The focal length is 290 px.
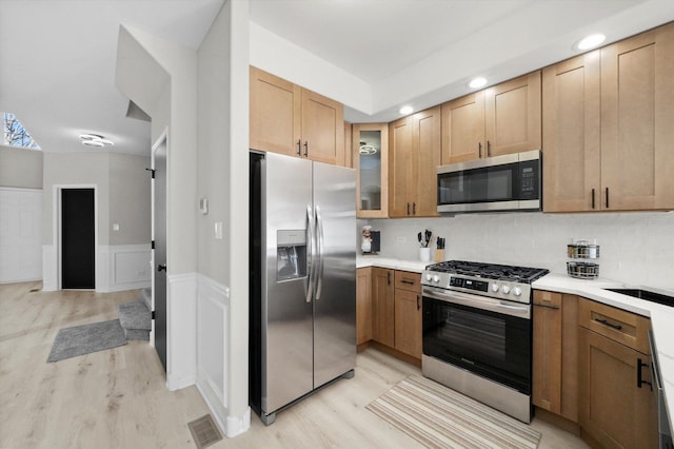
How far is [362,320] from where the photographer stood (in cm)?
294

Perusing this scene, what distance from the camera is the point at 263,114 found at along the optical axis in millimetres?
2156

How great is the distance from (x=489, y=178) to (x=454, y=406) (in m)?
1.77

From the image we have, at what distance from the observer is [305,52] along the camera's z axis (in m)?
2.49

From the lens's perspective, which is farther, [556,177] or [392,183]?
[392,183]

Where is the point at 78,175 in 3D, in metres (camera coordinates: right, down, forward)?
(-4.98, -0.94, 5.66)

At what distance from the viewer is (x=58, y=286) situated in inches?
224

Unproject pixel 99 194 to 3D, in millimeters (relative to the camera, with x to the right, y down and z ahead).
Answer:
(-4570, -578, 5652)

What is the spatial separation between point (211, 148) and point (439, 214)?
2.04 metres

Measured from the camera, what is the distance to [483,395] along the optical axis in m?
2.17

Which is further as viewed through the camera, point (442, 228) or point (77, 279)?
point (77, 279)

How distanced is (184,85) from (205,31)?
451mm

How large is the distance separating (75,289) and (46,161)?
250 centimetres

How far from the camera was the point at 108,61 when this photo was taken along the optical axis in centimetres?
251

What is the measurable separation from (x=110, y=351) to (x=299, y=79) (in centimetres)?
337

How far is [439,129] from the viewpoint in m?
2.79

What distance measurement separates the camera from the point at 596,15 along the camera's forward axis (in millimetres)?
1730

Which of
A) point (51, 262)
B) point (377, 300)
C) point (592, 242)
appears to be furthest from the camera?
point (51, 262)

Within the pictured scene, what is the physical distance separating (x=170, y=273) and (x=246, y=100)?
1.48 m

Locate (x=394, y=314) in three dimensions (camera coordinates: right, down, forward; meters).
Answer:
(0.56, 0.87, 2.84)

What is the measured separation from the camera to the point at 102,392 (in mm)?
2365

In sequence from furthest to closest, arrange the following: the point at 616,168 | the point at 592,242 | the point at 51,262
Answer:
the point at 51,262
the point at 592,242
the point at 616,168

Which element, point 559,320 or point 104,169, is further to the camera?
point 104,169
